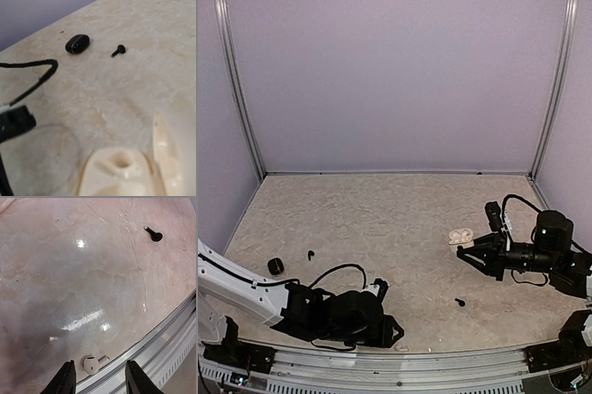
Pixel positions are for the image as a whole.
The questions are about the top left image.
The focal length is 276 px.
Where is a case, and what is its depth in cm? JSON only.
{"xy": [77, 43], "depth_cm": 57.5}
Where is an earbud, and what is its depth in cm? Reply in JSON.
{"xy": [118, 50], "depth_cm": 52.8}
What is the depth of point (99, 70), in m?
0.507
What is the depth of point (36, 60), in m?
0.625
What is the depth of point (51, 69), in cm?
56.8
